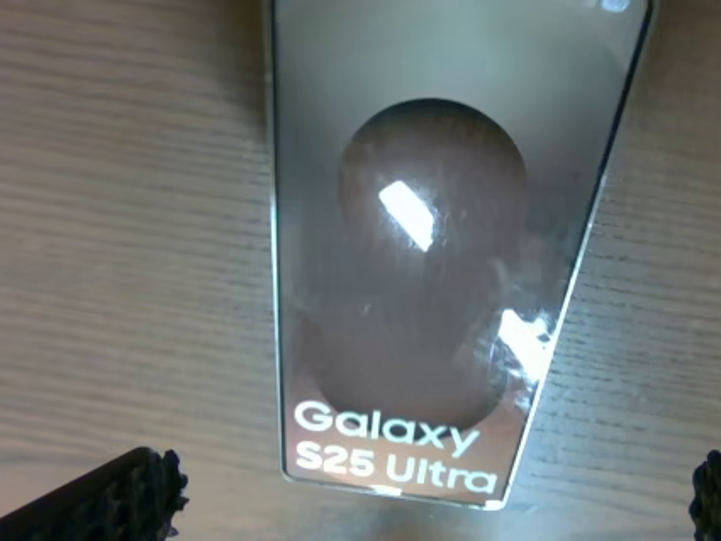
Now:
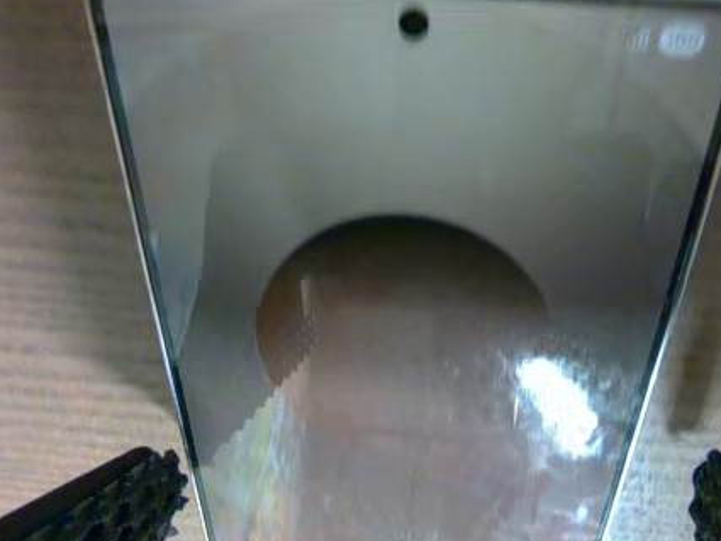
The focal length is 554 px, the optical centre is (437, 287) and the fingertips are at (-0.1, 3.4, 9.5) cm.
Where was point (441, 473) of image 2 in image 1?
[446, 290]
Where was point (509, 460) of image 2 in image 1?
[492, 281]
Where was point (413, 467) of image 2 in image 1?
[427, 285]
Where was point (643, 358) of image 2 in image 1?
[583, 213]
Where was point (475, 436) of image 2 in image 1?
[472, 264]
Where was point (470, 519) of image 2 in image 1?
[463, 327]
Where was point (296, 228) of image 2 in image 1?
[368, 107]
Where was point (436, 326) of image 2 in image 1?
[455, 181]
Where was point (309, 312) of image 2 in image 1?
[372, 169]
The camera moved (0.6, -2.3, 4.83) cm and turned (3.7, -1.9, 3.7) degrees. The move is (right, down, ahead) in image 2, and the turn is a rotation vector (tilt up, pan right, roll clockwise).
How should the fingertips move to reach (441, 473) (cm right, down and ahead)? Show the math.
Match in image 1: (446, 290)
Lens distortion: small
Corrected for the turn = (446, 290) rotated by (-3.7, 1.9, -3.7) degrees = (466, 325)
Parallax in y = 325 - 473 = -148 px
Pixels from centre = 325 - 287 = 38 px
Depth = (focal length × move down - pixels from centre × move ahead) / parallax = (554 × (-2.3) - 38 × 4.83) / (-148) = (-1274.2 - 183.54) / (-148) = -1457.74 / (-148) = 9.8 cm
Right of the camera = (x - centre x) × depth / focal length = (441 - 437) × 9.8 / 554 = 0.1 cm
Down from the camera = (y - centre y) × depth / focal length = (473 - 287) × 9.8 / 554 = 3.3 cm
From the fingertips = (right, down, depth) - fingertips = (0.1, 3.3, 9.8) - (-0.1, 3.4, 9.5) = (0.2, -0.1, 0.3) cm
Between the fingers? yes
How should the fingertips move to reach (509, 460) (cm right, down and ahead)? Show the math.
Match in image 1: (492, 281)
Lens distortion: small
Corrected for the turn = (492, 281) rotated by (-3.7, 1.9, -3.7) degrees = (511, 313)
Parallax in y = 313 - 460 = -147 px
Pixels from centre = 313 - 287 = 26 px
Depth = (focal length × move down - pixels from centre × move ahead) / parallax = (554 × (-2.3) - 26 × 4.83) / (-147) = (-1274.2 - 125.58) / (-147) = -1399.78 / (-147) = 9.5 cm
Right of the camera = (x - centre x) × depth / focal length = (509 - 437) × 9.5 / 554 = 1.2 cm
Down from the camera = (y - centre y) × depth / focal length = (460 - 287) × 9.5 / 554 = 3.0 cm
From the fingertips = (right, down, depth) - fingertips = (1.2, 3.0, 9.5) - (-0.1, 3.4, 9.5) = (1.3, -0.4, 0.0) cm
Between the fingers? yes
